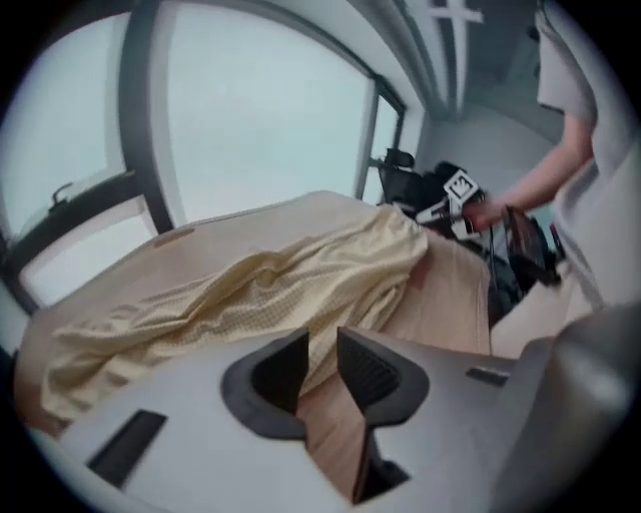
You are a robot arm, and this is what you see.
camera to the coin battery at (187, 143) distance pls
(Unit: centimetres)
No coin battery in view.
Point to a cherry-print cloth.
Not in this picture.
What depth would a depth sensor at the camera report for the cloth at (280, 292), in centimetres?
22.0
